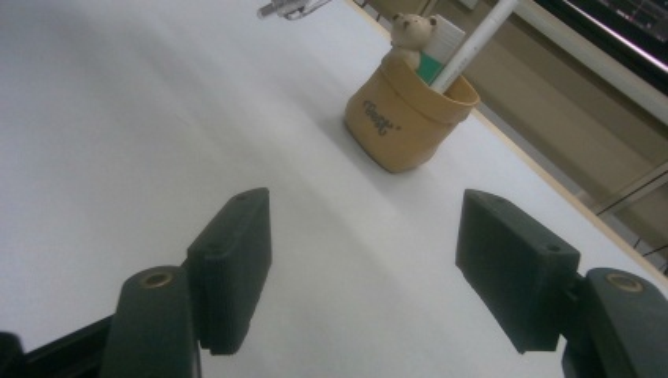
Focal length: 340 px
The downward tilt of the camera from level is 40 deg.
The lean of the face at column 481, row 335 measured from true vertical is 90 deg.
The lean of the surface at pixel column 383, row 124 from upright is 1 deg.
